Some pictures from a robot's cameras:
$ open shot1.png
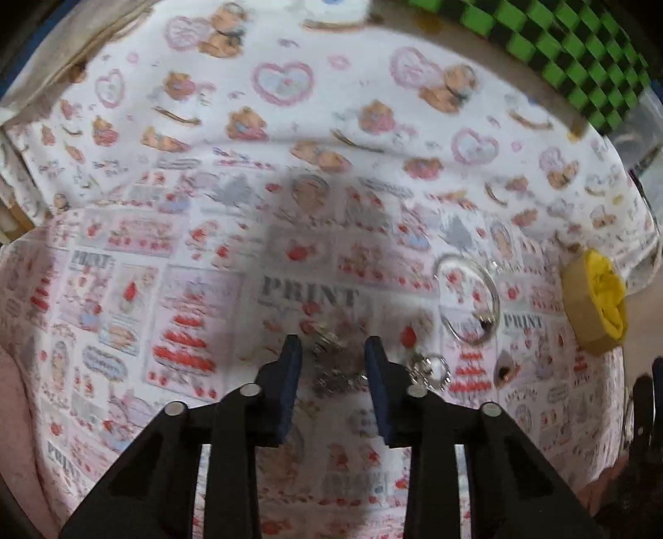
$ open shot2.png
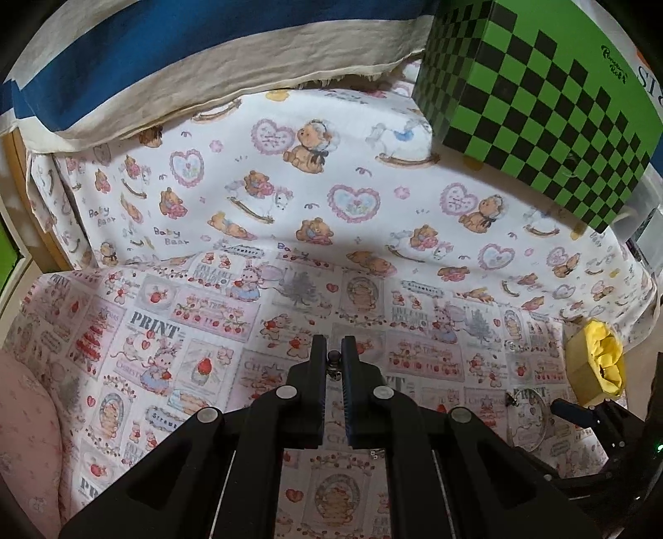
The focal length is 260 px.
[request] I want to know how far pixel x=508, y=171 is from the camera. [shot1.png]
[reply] 15.1 centimeters
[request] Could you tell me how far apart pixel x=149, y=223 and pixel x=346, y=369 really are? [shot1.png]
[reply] 16.4 centimeters
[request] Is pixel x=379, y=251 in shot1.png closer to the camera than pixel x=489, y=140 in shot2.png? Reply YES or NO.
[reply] NO
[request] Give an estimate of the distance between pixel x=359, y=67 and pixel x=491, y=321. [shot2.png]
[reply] 25.5 centimeters
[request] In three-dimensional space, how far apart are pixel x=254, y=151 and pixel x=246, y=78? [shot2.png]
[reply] 5.2 centimeters
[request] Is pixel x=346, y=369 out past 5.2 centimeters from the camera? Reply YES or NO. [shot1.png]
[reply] YES
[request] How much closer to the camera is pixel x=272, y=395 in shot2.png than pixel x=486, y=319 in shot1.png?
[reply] 8.2 centimeters
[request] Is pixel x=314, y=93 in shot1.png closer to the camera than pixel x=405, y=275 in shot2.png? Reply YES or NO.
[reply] YES
